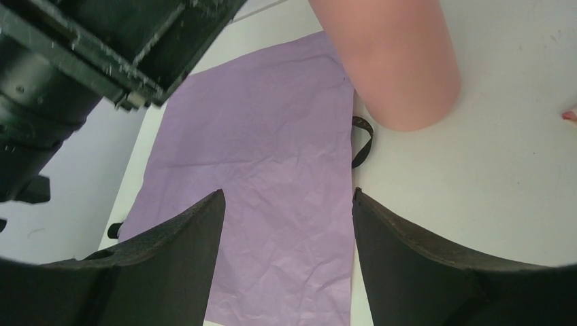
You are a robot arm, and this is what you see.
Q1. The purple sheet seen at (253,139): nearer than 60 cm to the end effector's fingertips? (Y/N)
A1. Y

